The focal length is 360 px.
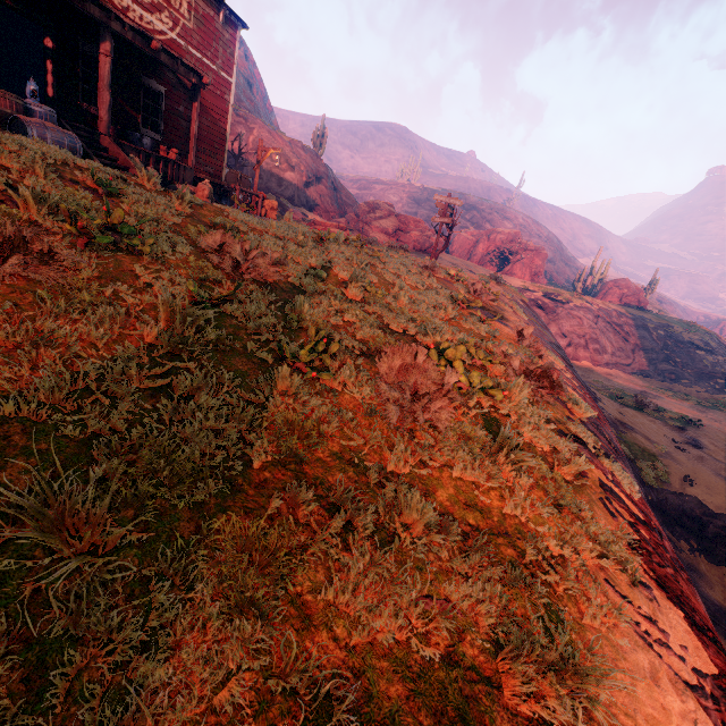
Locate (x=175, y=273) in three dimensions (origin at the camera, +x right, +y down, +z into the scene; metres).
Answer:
(-2.49, -1.18, 4.82)

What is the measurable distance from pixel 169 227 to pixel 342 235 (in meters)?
5.13

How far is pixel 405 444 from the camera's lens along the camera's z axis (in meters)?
3.72

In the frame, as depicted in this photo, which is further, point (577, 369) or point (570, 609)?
point (577, 369)

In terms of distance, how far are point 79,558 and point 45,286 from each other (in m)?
3.08

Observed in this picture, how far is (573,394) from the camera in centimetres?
764

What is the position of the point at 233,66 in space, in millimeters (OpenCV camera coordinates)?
(-5487, -12532, 15336)

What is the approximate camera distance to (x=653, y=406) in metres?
21.2

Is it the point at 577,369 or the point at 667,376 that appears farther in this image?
the point at 667,376

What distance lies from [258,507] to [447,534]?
1.57 meters

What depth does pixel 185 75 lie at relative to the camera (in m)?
11.3

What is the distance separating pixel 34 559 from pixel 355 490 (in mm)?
1940

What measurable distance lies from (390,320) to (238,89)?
45771mm

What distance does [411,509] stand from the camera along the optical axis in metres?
2.71

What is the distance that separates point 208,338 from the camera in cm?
376

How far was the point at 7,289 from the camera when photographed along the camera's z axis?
10.9 ft

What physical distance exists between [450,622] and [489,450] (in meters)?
2.02

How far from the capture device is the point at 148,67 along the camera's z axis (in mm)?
12156

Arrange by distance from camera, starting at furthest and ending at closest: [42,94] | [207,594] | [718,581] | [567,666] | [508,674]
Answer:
[42,94] → [718,581] → [567,666] → [508,674] → [207,594]

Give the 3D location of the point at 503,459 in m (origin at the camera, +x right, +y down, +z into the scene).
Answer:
(1.50, 1.04, 3.90)

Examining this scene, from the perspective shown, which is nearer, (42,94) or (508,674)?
(508,674)

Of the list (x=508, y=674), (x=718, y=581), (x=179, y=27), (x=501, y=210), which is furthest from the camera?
(x=501, y=210)

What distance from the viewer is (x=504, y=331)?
1038cm
